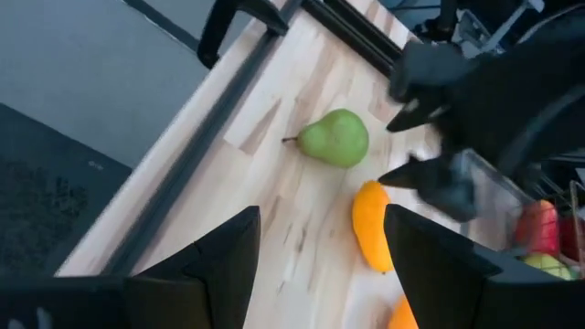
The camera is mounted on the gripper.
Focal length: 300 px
So in this frame, is the orange fruit located at <370, 200> off to the right or the left of the gripper?
Right.

Could you check whether the gripper is right or left of the pear located at <332, 140> in this image?
Left.

On screen, must the orange fruit located at <370, 200> move down or up to reach the pear located at <332, 140>?
Up.

